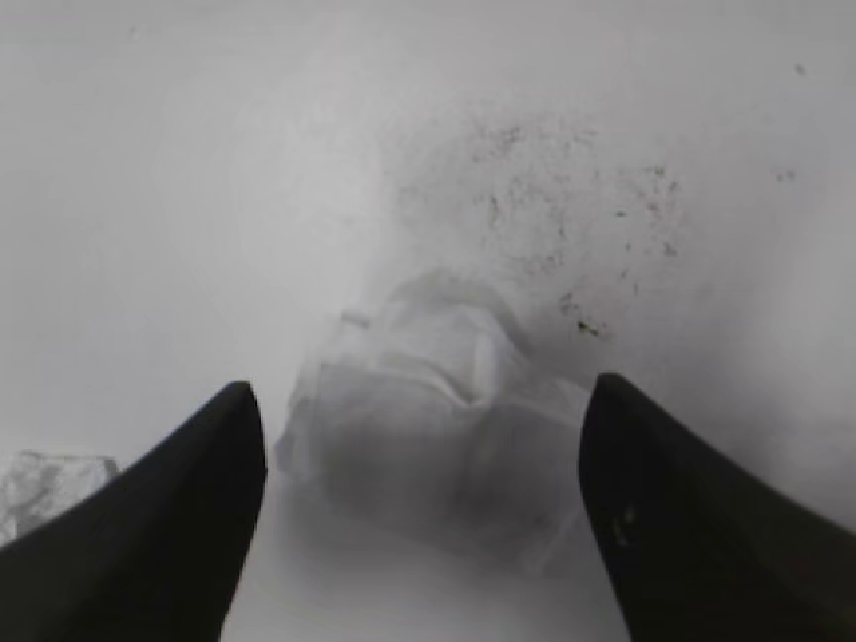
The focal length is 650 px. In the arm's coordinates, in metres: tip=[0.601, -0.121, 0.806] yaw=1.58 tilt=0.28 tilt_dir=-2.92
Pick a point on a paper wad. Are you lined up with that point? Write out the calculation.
Paper wad: at (435, 403)
Going straight down, the gripper lands at: (427, 414)
Offset right in the picture ~ 0.001 m
Offset up in the picture ~ 0.003 m
Picture right, in the arm's axes = (cos(yaw), sin(yaw)) = (cos(1.58), sin(1.58)) = (-0.009, 1.000)
Picture up, in the arm's axes = (-sin(yaw), cos(yaw)) = (-1.000, -0.009)
Move = offset right * picture right + offset up * picture up = 0.001 * (-0.009, 1.000) + 0.003 * (-1.000, -0.009) = (-0.003, 0.001) m
New position = tip + move = (0.601, -0.121) + (-0.003, 0.001) = (0.598, -0.120) m
Distance to move = sqrt((-0.003)**2 + 0.001**2) = 0.003 m
Lined up (within 0.02 m)? 0.003 < 0.02, so yes
